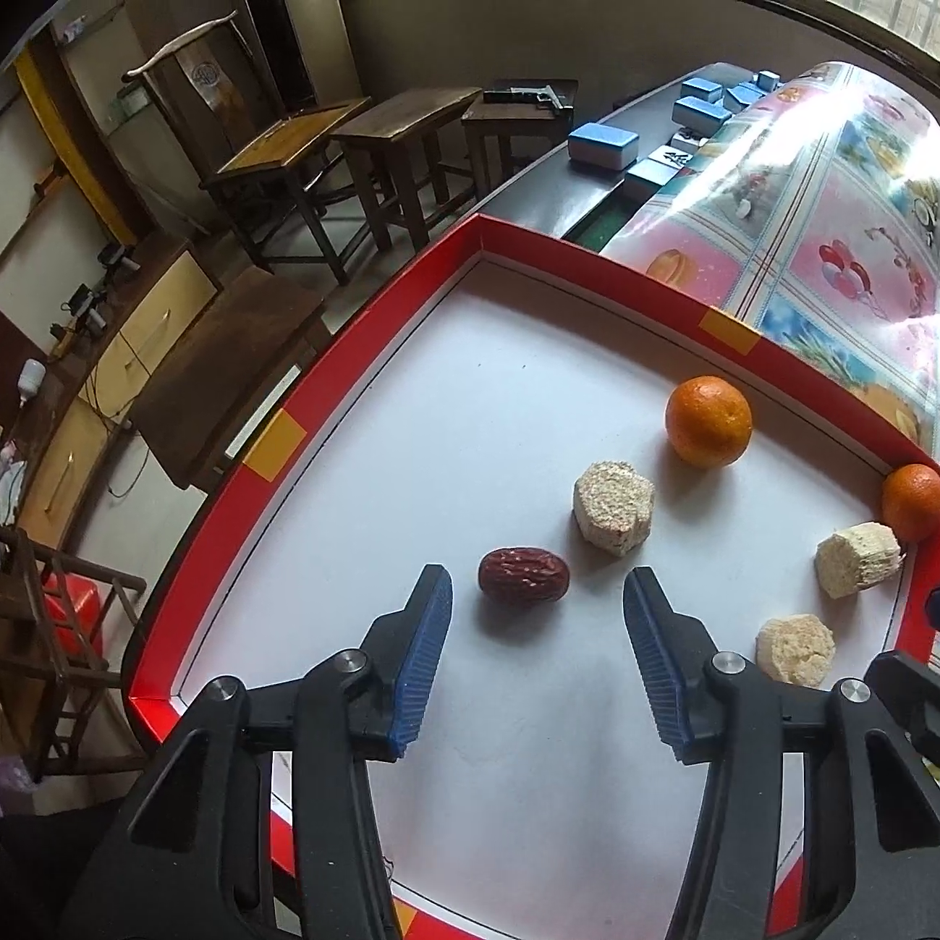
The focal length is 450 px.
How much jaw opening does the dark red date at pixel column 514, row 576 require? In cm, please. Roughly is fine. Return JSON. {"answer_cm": 2}
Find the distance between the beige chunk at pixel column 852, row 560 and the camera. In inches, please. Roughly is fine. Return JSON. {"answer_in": 5}
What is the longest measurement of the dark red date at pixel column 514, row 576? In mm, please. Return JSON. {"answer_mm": 29}
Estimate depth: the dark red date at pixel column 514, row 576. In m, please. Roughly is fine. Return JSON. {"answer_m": 0.13}
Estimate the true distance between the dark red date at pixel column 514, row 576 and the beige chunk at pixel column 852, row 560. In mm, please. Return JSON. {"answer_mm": 122}
